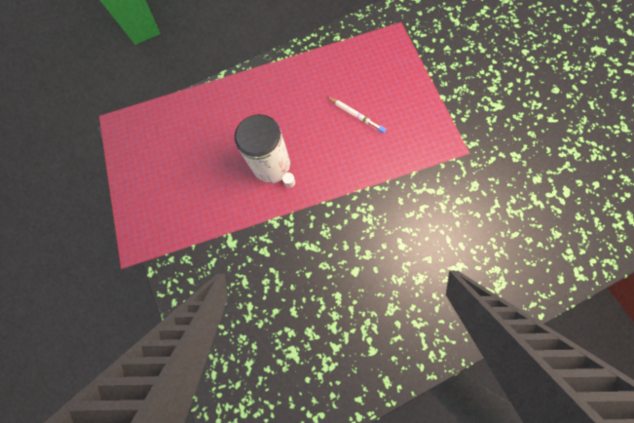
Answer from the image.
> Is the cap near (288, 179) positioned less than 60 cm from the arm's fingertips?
Yes
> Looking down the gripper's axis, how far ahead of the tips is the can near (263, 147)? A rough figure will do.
30 cm
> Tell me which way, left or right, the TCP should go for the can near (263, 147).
Left
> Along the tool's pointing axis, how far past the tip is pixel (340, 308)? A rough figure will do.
28 cm
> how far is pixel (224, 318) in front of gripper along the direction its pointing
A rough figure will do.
28 cm
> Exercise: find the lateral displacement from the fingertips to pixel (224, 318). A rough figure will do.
Left: 14 cm
